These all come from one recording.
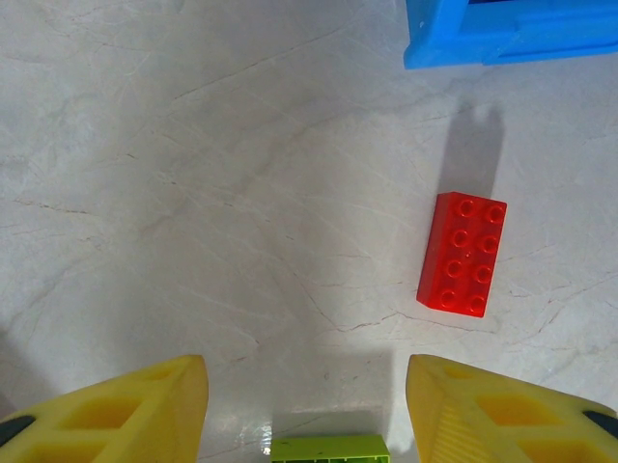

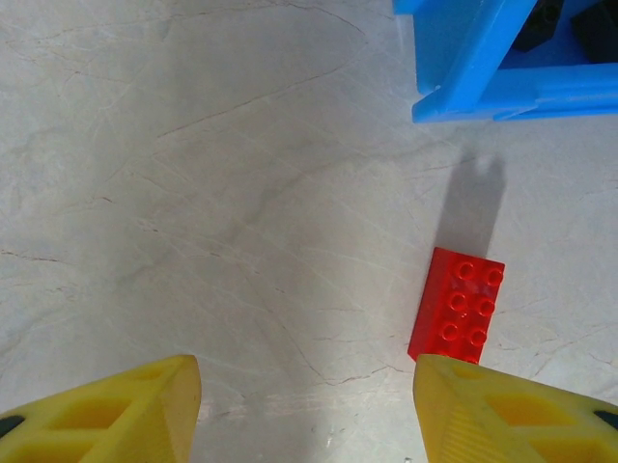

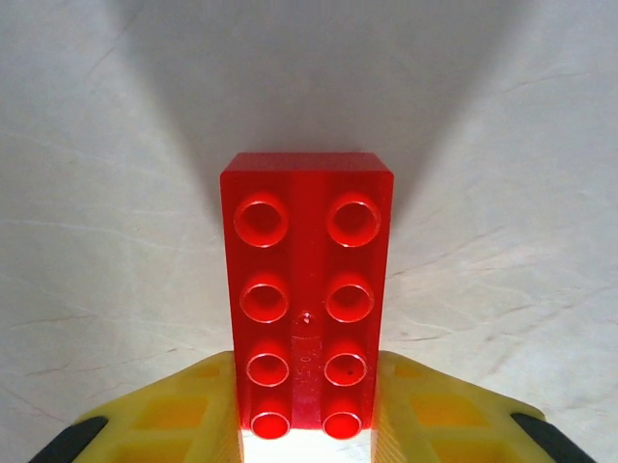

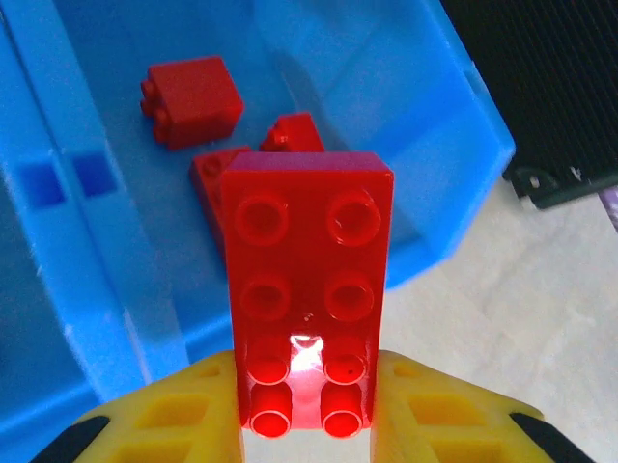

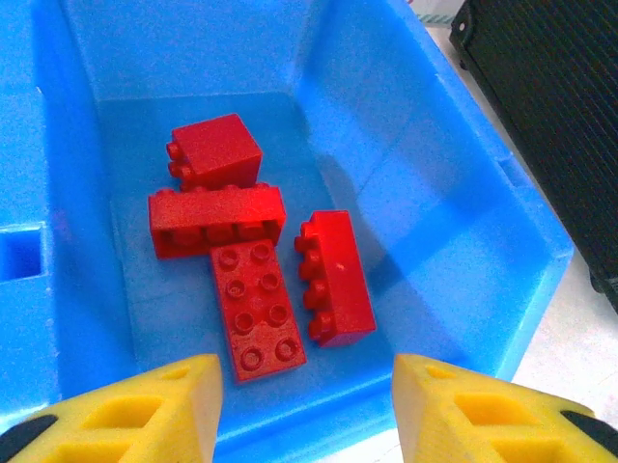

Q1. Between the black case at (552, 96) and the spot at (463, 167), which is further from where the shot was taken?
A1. the black case at (552, 96)

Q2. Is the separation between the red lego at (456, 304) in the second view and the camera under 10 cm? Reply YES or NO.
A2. NO

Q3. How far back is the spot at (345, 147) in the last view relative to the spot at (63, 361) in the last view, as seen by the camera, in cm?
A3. 14.9 cm

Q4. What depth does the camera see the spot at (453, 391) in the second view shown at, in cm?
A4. 7.0 cm

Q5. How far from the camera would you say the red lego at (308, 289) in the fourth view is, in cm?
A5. 7.3 cm

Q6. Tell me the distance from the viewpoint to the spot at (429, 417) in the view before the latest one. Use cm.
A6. 7.1 cm

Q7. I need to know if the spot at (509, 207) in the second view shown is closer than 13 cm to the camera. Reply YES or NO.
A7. NO

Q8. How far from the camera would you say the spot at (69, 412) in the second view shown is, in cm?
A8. 6.6 cm

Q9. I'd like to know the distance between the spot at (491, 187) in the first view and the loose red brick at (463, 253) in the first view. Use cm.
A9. 4.9 cm

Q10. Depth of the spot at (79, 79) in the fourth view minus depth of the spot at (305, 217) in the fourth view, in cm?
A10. 2.0 cm

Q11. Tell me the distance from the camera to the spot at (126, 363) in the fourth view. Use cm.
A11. 9.0 cm

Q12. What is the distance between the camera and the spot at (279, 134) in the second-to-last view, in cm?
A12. 20.4 cm

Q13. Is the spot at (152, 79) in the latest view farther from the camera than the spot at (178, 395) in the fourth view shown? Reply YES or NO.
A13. YES

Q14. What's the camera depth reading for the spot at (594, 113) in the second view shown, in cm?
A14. 19.0 cm

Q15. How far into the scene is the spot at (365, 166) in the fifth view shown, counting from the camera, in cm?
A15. 20.3 cm

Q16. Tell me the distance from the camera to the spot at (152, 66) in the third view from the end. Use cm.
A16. 8.1 cm

